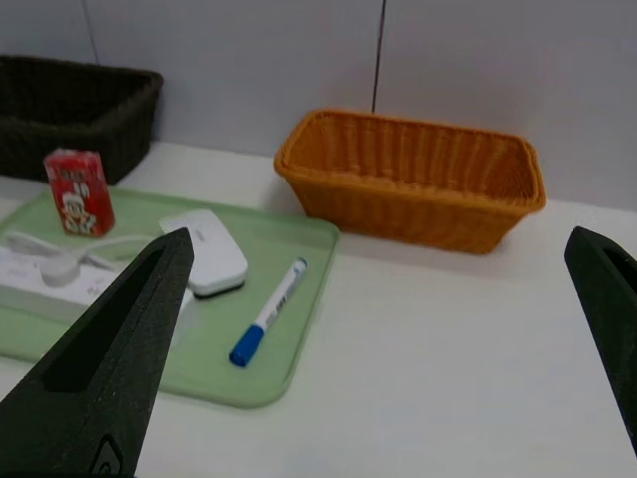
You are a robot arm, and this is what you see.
### How wide does the hand have to open to take the small red drink carton? A rough figure will do. Tell me briefly.
My estimate is 2 in.

### Seen from the camera, which is farther off, the small red drink carton or the blue-capped marker? Tell me briefly.
I think the small red drink carton.

### What is the length of the small red drink carton at its widest or tallest, whichever is longer? A rough figure will do. Tell me briefly.
About 4 in.

